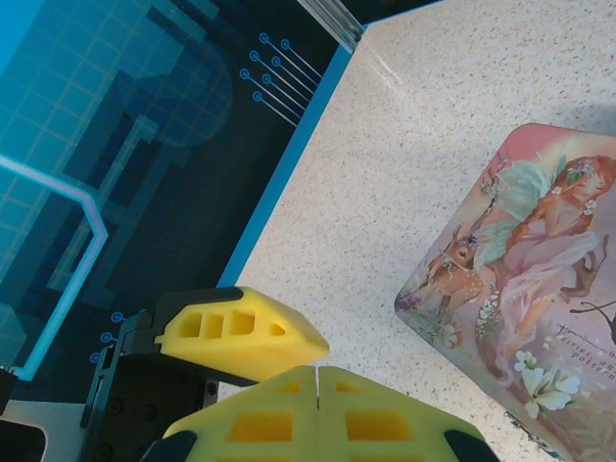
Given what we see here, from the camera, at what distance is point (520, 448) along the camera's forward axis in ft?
0.939

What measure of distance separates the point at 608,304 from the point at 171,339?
0.227 meters

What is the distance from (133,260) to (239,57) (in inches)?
15.25

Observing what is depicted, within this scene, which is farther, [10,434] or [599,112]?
[599,112]

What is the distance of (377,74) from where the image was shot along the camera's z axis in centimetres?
63.8

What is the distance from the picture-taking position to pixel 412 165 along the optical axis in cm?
49.4

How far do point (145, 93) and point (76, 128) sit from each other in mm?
114

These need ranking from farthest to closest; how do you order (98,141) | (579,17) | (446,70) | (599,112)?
(98,141) → (446,70) → (579,17) → (599,112)

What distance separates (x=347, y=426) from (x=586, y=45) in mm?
470

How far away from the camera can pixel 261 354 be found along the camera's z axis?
150 millimetres

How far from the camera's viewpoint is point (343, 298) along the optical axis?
48.1cm

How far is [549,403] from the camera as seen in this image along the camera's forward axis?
0.215 m

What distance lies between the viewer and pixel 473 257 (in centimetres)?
28.4

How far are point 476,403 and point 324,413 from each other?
0.308m

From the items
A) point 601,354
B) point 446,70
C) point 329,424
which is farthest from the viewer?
point 446,70

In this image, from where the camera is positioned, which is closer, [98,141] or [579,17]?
[579,17]

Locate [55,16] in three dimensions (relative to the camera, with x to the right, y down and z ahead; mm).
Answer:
(-343, -291, 548)

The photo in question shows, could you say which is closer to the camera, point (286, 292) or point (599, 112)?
point (599, 112)

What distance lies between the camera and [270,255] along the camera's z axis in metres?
0.639

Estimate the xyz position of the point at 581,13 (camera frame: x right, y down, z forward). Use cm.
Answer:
(28.2, -22.3, 40.8)

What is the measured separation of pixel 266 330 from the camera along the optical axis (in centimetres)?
14.4

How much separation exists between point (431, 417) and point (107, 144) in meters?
0.653

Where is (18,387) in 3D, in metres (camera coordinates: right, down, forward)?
(-0.437, 0.237, 0.599)
